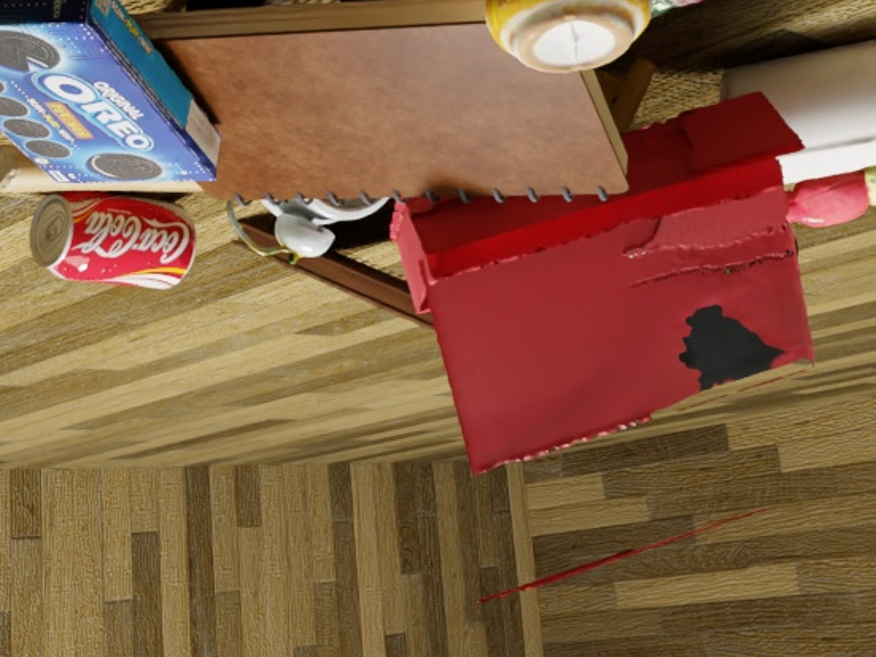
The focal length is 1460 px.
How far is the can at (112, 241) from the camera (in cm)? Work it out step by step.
Endpoints: (29, 232), (195, 247)
Actual span: about 11.8 cm
Apparent span = sqrt((195 - 29)^2 + (247 - 232)^2) = 167 px
Depth = focal length * actual span / apparent span = 1460 * 11.8 / 167 = 103.2 cm
